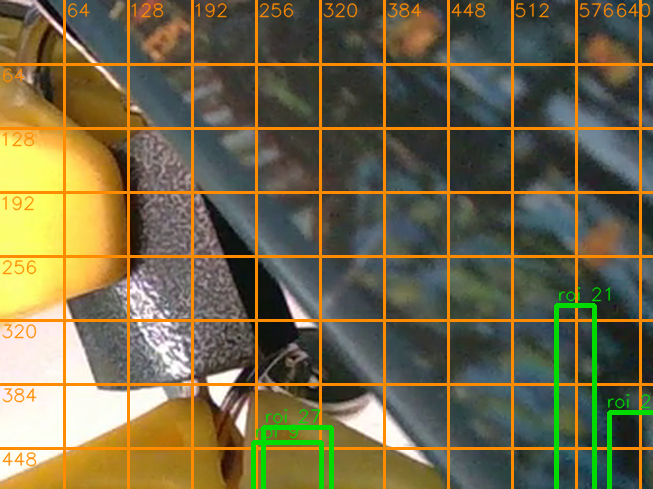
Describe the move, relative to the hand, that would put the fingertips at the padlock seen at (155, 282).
0.3 inches to the left; 0.8 inches up; 0.1 inches forward.
